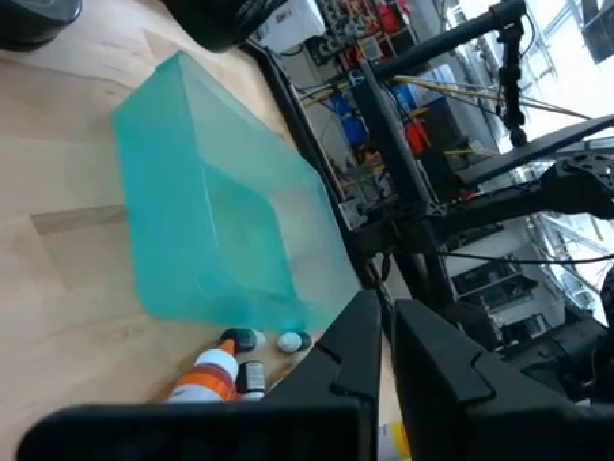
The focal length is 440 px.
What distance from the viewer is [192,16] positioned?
12.67 inches

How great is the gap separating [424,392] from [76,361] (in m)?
0.21

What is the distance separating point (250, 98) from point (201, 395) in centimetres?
53.5

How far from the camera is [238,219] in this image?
0.47 meters

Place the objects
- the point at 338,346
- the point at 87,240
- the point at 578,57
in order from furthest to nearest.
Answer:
the point at 578,57
the point at 87,240
the point at 338,346

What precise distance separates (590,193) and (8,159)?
65.6 cm

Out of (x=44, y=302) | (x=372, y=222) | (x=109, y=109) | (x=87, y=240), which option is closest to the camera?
(x=44, y=302)

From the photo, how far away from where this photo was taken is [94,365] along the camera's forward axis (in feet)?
0.79

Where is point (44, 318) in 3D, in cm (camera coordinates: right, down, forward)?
(-12.9, 4.4, 22.9)

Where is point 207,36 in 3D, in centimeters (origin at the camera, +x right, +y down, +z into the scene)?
(-7.3, -14.3, 33.3)

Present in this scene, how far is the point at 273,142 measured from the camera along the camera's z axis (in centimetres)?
44.8

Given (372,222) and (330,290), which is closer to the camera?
(330,290)

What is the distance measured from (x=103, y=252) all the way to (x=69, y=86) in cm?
12.5

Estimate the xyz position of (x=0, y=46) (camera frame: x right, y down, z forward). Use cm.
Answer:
(-18.0, -10.9, 27.9)

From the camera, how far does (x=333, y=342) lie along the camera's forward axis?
0.08m

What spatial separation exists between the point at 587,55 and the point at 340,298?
5095mm

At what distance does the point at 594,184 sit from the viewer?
577mm

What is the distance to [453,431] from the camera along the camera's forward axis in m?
0.06

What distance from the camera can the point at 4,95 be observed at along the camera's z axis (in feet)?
0.88

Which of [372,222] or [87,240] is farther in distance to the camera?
[372,222]

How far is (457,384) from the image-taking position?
62 millimetres

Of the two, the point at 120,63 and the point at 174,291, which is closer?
the point at 174,291

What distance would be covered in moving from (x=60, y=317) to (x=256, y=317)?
0.476ft
